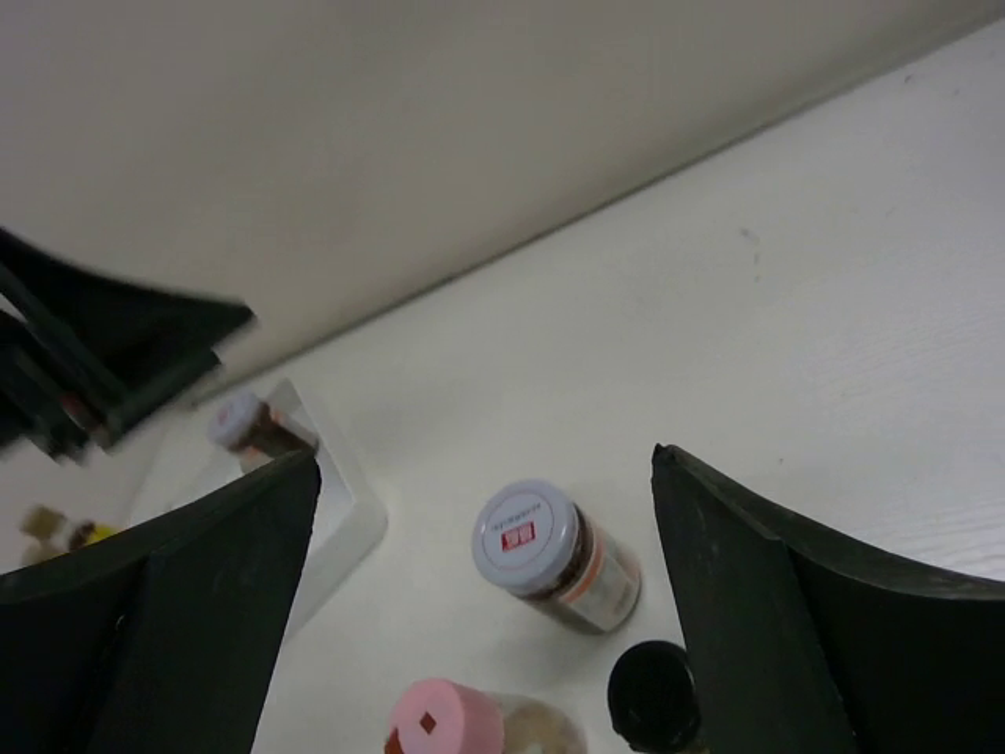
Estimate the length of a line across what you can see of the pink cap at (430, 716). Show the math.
Real size ≈ 5.3 cm
Endpoints: (391, 716), (503, 716)
Size in pixels = 503 - 391 = 112 px
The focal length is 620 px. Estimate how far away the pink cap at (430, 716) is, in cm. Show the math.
Distance from the camera = focal length × real size / size in pixels = 620 × 5.3 / 112 = 29.3 cm
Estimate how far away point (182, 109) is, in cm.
57.6
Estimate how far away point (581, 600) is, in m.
0.333
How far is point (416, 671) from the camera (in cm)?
42.8
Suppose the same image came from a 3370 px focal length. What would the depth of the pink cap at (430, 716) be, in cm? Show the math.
Distance from the camera = focal length × real size / size in pixels = 3370 × 5.3 / 112 = 159.5 cm
